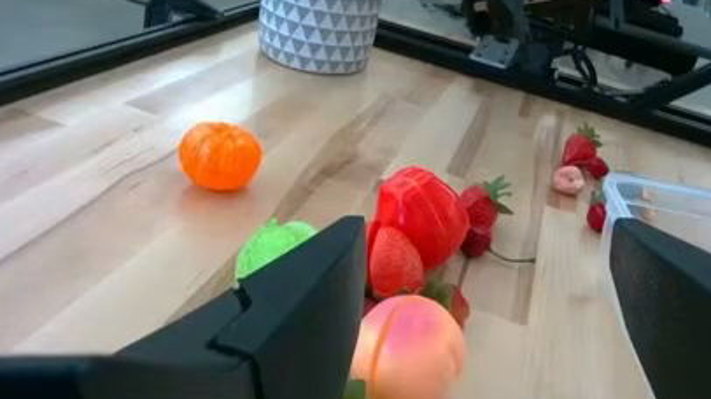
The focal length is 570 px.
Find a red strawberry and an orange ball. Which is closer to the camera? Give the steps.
Red strawberry: at (580, 151), depth ≈ 56.7 cm
Orange ball: at (218, 151), depth ≈ 37.3 cm
Depths: 37.3 < 56.7
Closer to the camera: orange ball
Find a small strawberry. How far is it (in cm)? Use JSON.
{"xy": [393, 261], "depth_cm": 29.8}
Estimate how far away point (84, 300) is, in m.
0.284
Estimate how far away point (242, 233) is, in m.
0.360
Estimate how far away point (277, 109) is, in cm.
53.2
